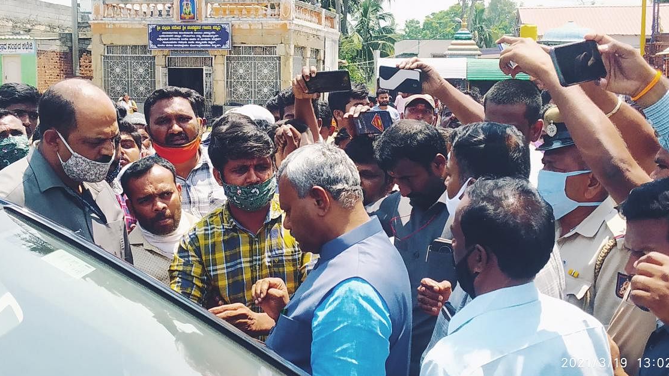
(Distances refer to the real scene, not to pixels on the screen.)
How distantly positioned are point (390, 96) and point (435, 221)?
686 centimetres

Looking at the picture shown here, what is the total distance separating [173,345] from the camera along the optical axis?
5.10ft

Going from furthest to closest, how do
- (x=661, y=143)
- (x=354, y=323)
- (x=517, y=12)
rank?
(x=517, y=12), (x=661, y=143), (x=354, y=323)

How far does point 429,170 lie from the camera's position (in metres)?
3.03

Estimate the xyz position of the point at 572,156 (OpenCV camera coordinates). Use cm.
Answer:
(101, -13, 287)

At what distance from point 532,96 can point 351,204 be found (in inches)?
65.2

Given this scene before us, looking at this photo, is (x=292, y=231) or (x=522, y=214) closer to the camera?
(x=522, y=214)

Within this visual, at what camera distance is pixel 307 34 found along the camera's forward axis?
2214 cm

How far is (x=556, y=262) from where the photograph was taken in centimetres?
226

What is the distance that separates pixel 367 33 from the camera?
112 ft

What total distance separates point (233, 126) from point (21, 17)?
857 inches

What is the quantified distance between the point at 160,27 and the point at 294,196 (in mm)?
20126

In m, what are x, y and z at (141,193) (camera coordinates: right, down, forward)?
(-0.91, 0.03, 3.14)

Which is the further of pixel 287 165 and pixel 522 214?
pixel 287 165

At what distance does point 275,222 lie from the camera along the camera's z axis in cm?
277

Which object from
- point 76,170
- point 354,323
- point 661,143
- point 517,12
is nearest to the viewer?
point 354,323

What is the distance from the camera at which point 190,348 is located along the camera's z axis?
5.14 feet

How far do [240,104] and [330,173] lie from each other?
18.7 m

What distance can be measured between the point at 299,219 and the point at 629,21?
3112 centimetres

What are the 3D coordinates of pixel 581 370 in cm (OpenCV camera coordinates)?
(61, 45, 168)

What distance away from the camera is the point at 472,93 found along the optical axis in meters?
9.01

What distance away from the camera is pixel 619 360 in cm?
206

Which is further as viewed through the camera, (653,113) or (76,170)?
(76,170)
